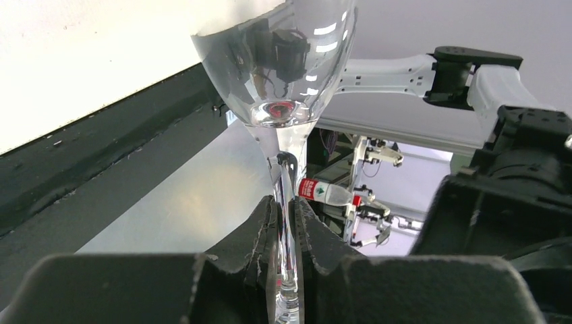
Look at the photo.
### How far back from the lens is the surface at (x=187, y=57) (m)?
0.408m

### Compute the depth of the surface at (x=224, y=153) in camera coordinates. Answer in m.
0.556m

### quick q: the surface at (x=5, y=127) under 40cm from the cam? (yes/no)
yes

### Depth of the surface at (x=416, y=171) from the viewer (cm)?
300.6cm

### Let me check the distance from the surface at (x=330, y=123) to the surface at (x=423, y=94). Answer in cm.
40.4cm

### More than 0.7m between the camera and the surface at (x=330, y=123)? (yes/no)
yes

